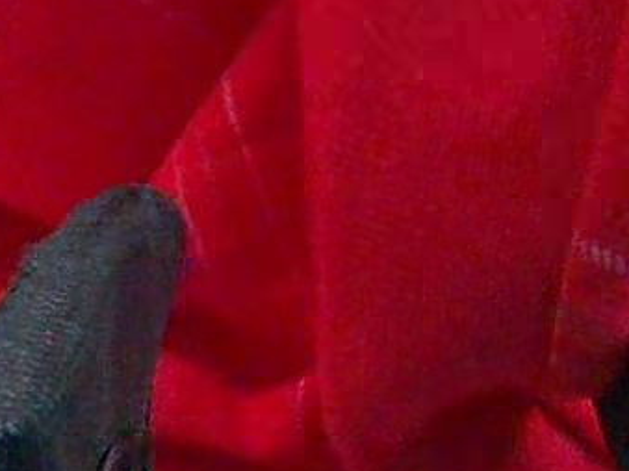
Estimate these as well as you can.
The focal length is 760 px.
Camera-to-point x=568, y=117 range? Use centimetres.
Looks like 6.6 cm.
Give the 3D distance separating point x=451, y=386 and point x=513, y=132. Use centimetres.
roughly 3.1 cm
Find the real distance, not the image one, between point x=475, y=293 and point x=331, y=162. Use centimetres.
roughly 2.0 cm
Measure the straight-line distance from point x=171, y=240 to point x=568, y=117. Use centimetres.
The distance is about 4.6 cm.
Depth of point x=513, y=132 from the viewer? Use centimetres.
Roughly 6.8 cm from the viewpoint.
